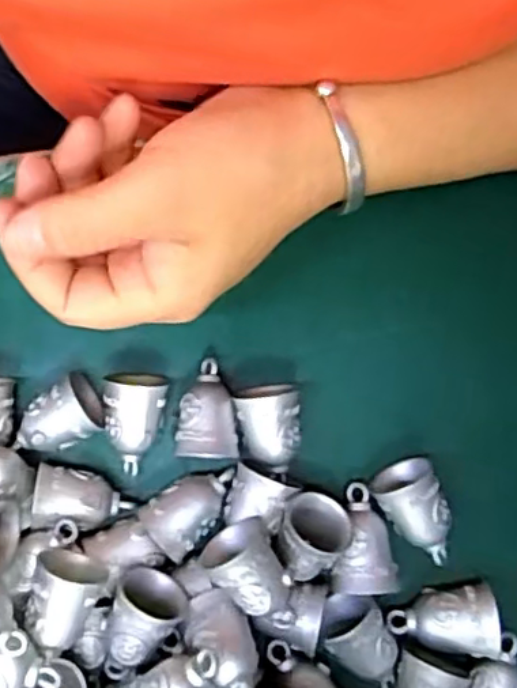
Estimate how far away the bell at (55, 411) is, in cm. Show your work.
Edges: (15, 445), (100, 396)
Physical span ≈ 3.7 cm
Apparent span = √((100 - 15)² + (445 - 396)²) = 98 px
Focal length ≈ 760 px
Distance = focal length · physical span / apparent span = 760 · 3.7 / 98 = 28.7 cm
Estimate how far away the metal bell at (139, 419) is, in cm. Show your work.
Edges: (134, 373), (134, 477)
Physical span ≈ 3.9 cm
Apparent span = 477 - 373 = 104 px
Distance = focal length · physical span / apparent span = 760 · 3.9 / 104 = 28.5 cm
